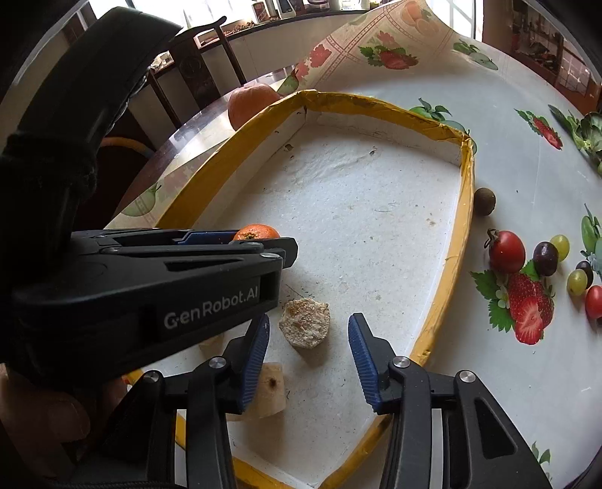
Input: Is it the surface at column 444, row 254 or the surface at column 194, row 202 that's farther from the camera?
Output: surface at column 194, row 202
Input: please estimate depth for the surface at column 362, row 287
[centimetres] Just the number.
Output: 14.5
Input: What's the z-distance of the surface at column 377, row 235 from the camera, in centimetres? Just the number.
Output: 16.0
Input: If I drew a straight line from the surface at column 360, row 400 to the surface at column 451, row 228, how long would it be, in centimetres? Just the number.
Output: 13.6
